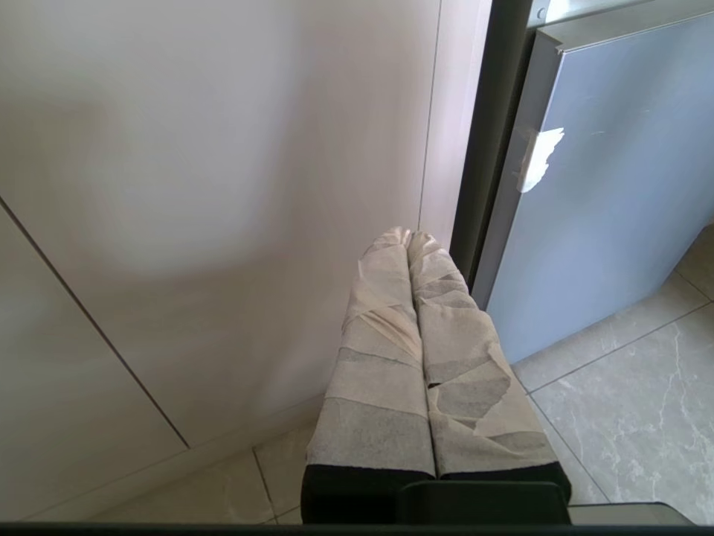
depth to the surface at (609, 164) (centimeters)	67.0
line length the surface at (607, 307) to the floor tiles near (691, 416) (centimeters)	28.7
the surface at (178, 329) → the surface at (25, 111) length (centimeters)	30.8
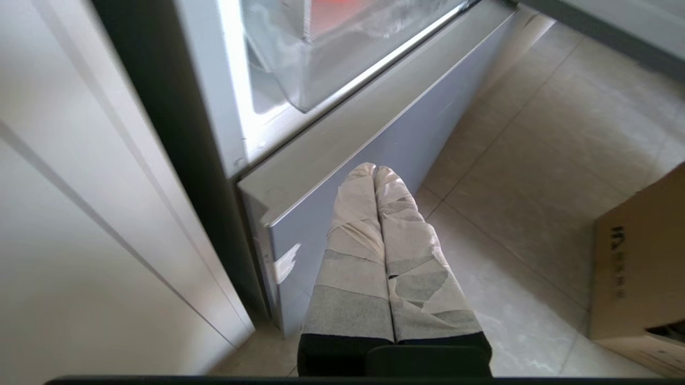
depth to the surface at (155, 310) (centimeters)	38.6
line length the cardboard box near (637, 267) to the surface at (211, 101) (centimeters)	129.6
the surface at (516, 195) → the surface at (155, 310) length (centimeters)	135.5
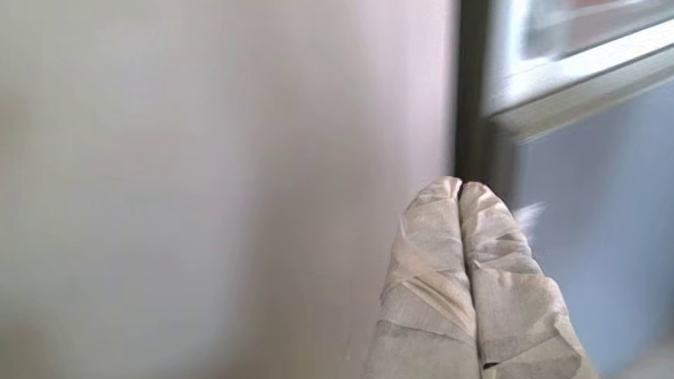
depth to the surface at (304, 279) (centimeters)	62.2
line length the surface at (104, 278) to the surface at (289, 346) (centimeters)	25.3
the surface at (667, 61) → the surface at (209, 120) length (centimeters)	57.9
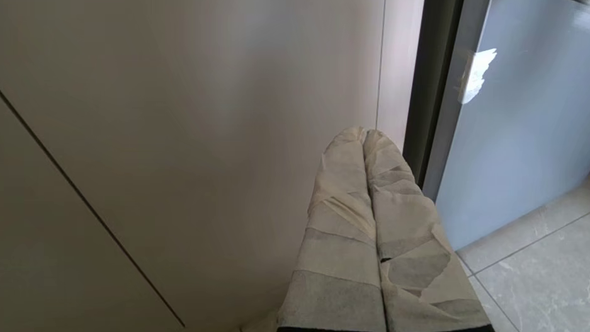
depth to the cabinet near (175, 92) (centimeters)	45.9
line length the surface at (70, 128) to the cabinet near (175, 92) (centimeters)	10.8
the surface at (45, 176) → the surface at (271, 123) length (centimeters)	26.7
